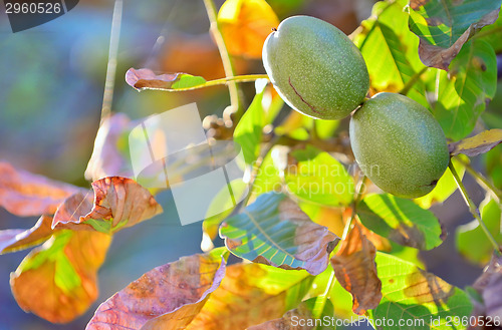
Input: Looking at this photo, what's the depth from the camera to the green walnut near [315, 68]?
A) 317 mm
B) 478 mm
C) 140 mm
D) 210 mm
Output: A
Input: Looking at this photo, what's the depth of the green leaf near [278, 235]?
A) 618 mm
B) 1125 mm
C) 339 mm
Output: C
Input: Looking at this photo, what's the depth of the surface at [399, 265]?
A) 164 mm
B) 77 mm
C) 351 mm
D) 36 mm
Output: C
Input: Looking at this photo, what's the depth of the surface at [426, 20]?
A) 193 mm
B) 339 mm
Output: B
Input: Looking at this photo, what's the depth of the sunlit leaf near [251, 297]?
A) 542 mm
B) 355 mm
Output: B
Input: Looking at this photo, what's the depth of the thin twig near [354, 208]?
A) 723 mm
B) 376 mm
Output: B
